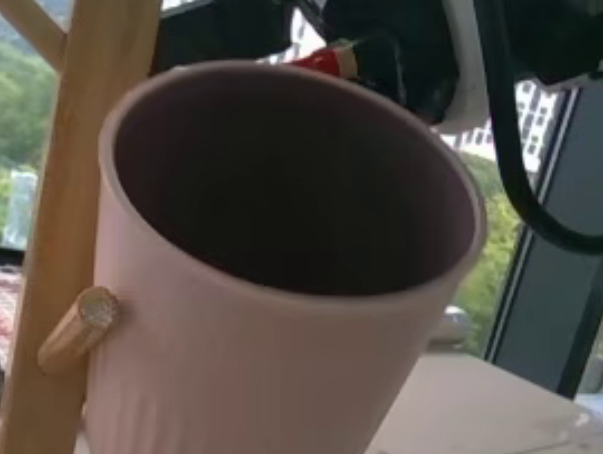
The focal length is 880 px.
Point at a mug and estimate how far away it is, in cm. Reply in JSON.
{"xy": [273, 300], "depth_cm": 14.4}
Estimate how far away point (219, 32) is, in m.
0.26
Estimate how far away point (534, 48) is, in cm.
28.1
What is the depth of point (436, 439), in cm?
54.8
